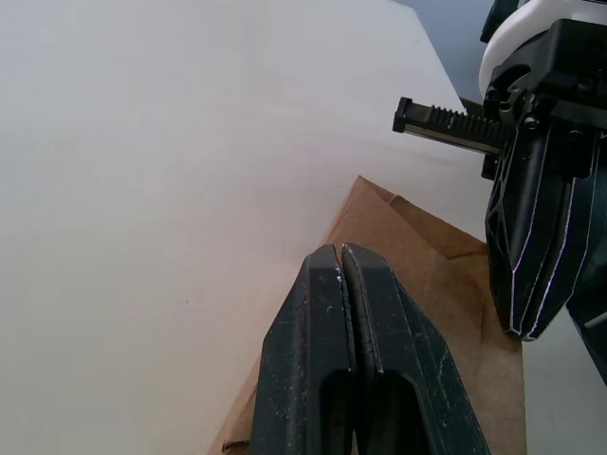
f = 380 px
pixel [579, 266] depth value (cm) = 10
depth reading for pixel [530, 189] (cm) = 11
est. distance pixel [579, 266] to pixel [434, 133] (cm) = 7
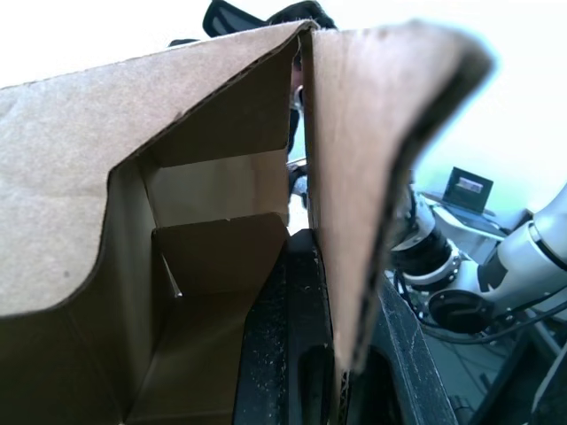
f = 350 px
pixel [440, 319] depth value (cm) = 38
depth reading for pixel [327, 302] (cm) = 7
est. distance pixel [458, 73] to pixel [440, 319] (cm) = 40
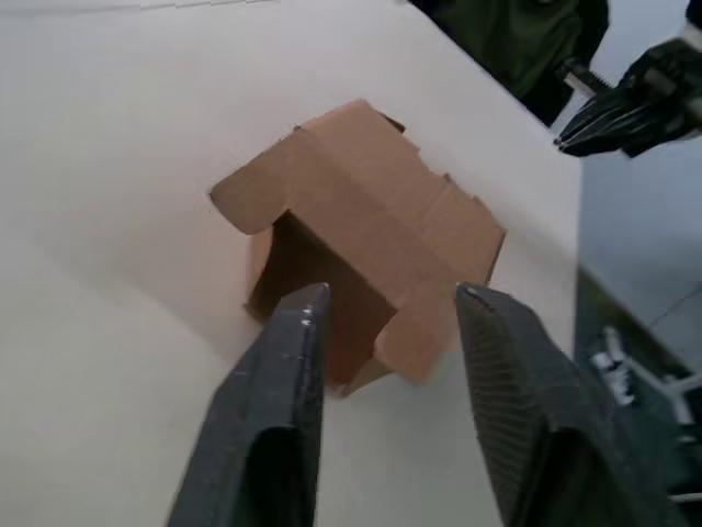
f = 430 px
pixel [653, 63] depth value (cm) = 25
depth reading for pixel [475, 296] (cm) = 8
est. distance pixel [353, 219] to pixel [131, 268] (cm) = 10
